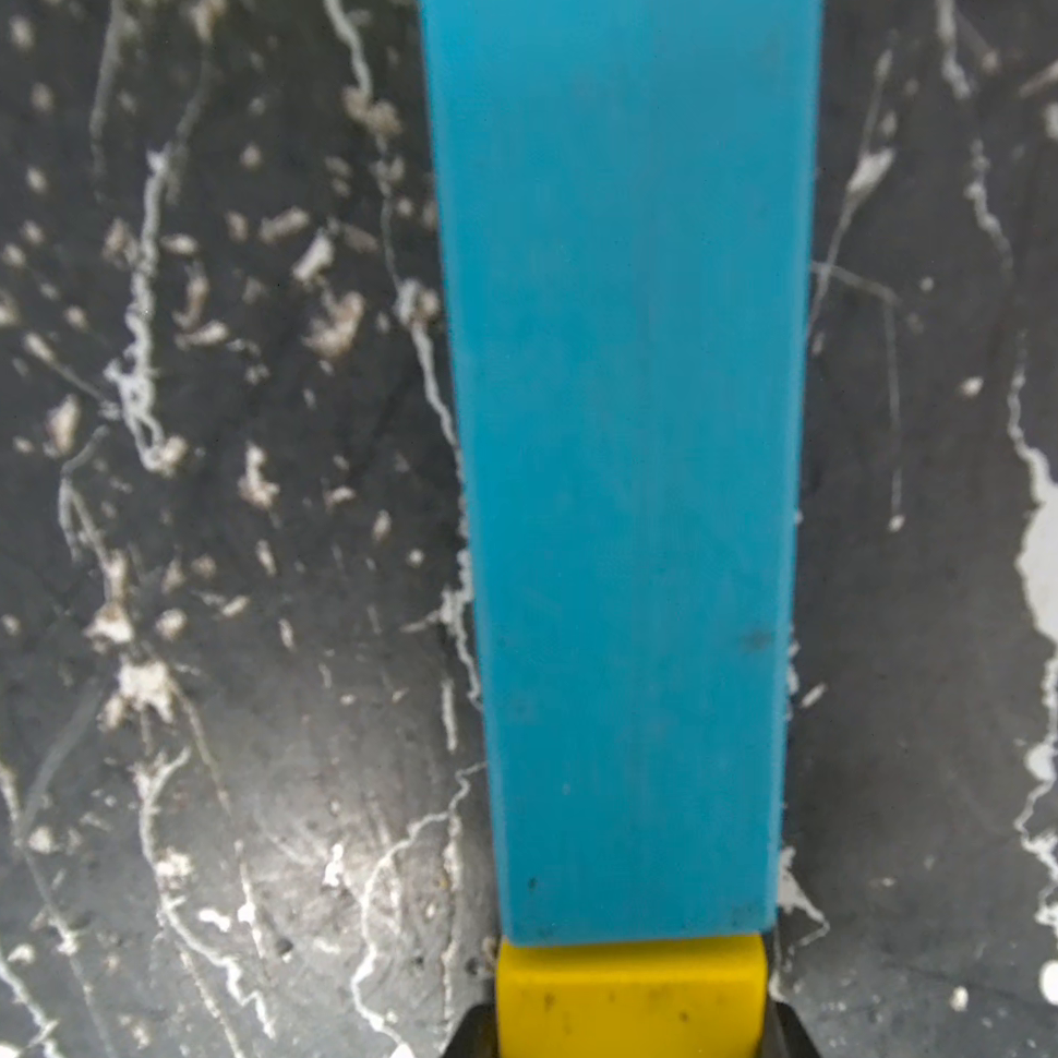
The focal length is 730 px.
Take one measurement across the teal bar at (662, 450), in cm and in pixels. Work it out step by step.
Actual size ≈ 2.8 cm
Opposite edges: (463, 450), (797, 450)
Size in the image = 797 − 463 = 334 px
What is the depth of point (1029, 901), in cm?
9.8
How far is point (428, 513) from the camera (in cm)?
7.8
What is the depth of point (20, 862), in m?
0.088
